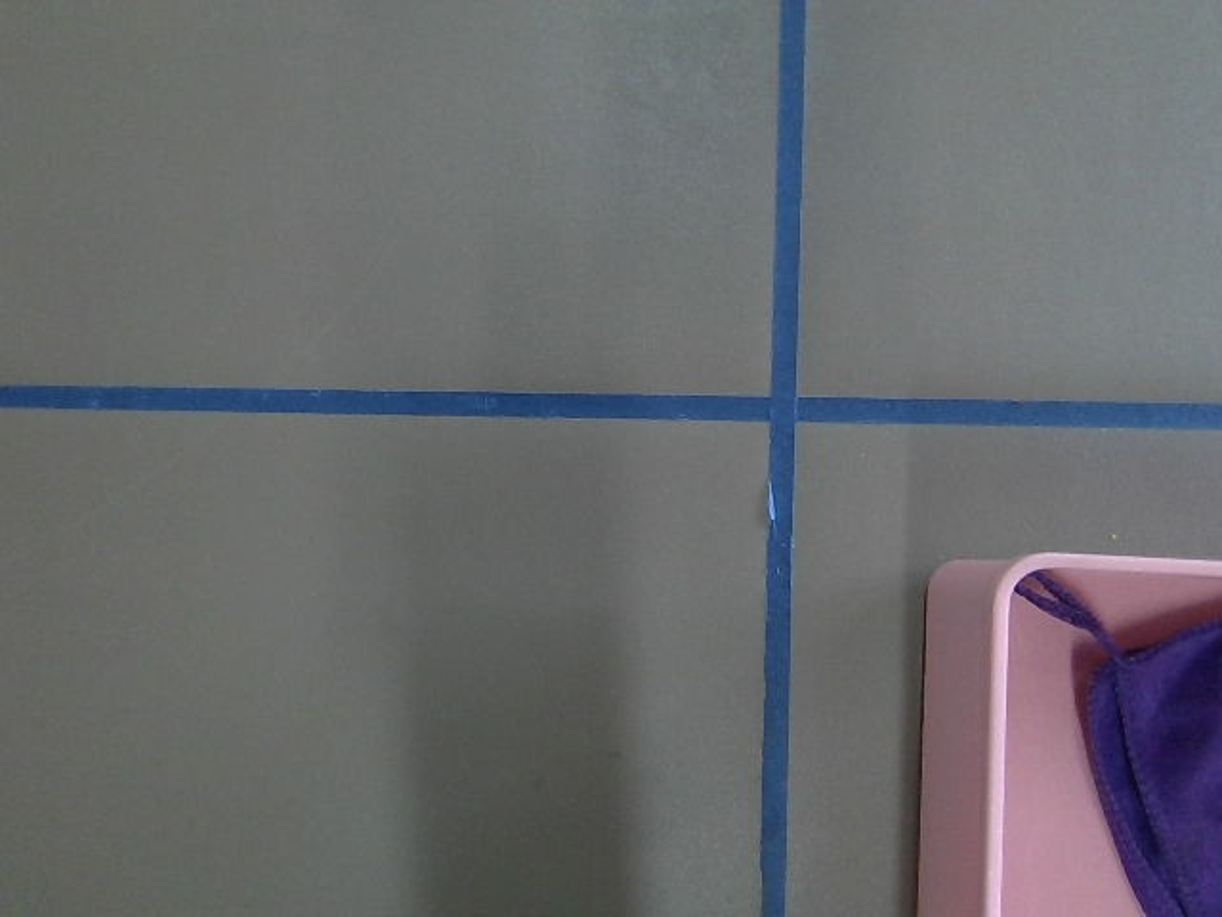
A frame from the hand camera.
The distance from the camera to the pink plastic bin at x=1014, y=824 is 34.0 centimetres.
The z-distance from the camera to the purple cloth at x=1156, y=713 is 33.1 centimetres.
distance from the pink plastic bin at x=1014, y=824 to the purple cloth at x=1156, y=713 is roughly 6.8 centimetres
